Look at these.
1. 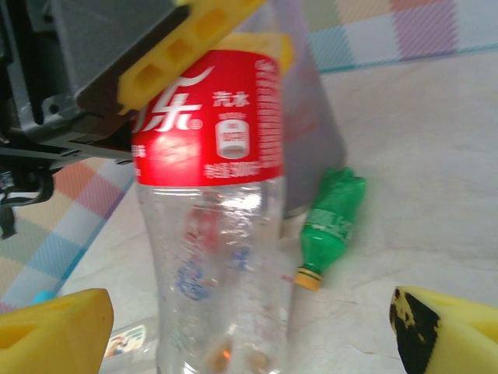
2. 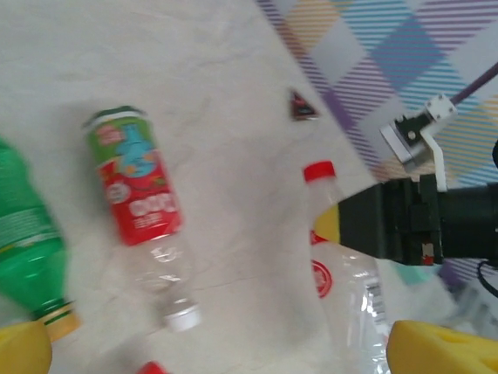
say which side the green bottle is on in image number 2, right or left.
left
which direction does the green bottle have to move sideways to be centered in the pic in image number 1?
left
